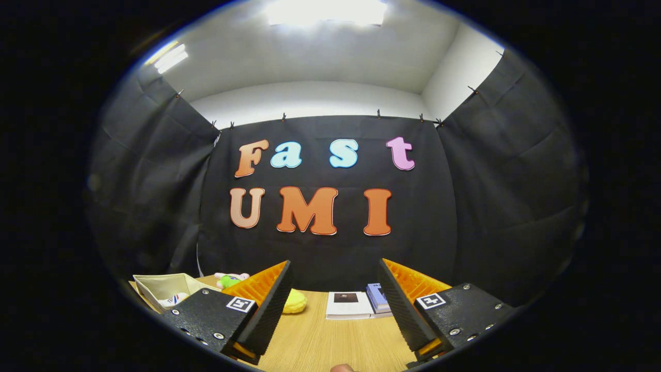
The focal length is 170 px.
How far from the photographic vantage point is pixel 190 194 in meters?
0.975

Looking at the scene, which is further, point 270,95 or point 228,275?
point 270,95

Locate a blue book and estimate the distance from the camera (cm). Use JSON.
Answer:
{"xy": [378, 298], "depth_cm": 50.2}

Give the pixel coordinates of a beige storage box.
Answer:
[155,285]

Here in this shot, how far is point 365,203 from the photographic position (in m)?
0.992

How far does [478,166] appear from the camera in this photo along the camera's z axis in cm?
74.7

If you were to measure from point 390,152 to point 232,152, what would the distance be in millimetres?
1297

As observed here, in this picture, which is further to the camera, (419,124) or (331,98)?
(331,98)

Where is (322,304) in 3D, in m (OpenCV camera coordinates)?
(-0.060, 0.573, 0.599)

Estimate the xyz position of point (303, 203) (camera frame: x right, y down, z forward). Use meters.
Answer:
(-0.200, 0.078, 1.025)

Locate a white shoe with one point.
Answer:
(173, 299)

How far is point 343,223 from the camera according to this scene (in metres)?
0.964

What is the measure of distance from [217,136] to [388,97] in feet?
7.482

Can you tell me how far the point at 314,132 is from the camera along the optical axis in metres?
1.212

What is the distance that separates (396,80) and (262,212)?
2742 mm

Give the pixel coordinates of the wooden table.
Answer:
(330, 341)

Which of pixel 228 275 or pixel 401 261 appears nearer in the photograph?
pixel 228 275

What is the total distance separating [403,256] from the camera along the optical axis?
86.8cm

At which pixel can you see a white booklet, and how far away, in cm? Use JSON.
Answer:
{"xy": [347, 305], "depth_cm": 54.4}

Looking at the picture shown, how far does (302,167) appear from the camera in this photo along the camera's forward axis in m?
1.112

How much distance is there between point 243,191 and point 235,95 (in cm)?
228.9

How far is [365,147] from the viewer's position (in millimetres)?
1119
